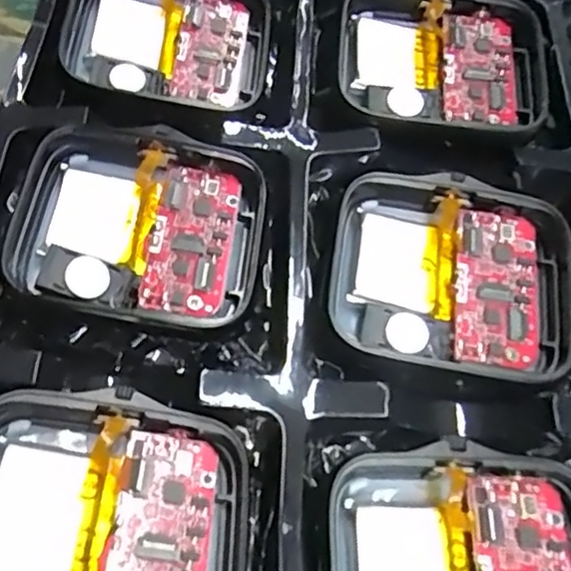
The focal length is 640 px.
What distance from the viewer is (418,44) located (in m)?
0.138

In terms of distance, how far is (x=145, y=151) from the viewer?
0.118 meters

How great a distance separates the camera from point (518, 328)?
0.117 m

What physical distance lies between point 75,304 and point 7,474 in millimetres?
27

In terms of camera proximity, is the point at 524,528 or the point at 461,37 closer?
the point at 524,528

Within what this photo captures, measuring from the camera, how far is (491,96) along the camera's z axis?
13.5 centimetres

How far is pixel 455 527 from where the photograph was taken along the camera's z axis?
10.5 cm

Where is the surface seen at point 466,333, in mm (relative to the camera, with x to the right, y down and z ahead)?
(32, 8, 116)

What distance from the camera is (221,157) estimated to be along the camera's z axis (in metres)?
0.120

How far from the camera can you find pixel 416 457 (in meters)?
0.105

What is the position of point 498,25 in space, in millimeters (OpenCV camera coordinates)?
(47, -57, 141)

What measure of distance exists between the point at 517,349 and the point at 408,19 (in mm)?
76

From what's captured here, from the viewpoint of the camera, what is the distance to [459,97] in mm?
134

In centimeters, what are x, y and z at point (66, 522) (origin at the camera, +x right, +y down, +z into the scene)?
(-3.2, 3.4, 9.3)

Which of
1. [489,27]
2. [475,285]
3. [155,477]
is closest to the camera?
[155,477]

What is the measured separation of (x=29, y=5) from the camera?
103.1 cm

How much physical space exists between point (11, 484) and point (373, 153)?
0.085 meters

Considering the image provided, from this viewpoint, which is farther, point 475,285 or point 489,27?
point 489,27

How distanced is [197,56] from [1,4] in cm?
109.6

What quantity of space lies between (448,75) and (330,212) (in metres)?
0.041

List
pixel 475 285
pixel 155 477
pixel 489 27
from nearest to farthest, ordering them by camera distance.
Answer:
pixel 155 477 < pixel 475 285 < pixel 489 27

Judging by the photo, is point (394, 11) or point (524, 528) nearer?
point (524, 528)

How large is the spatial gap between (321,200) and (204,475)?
57 mm
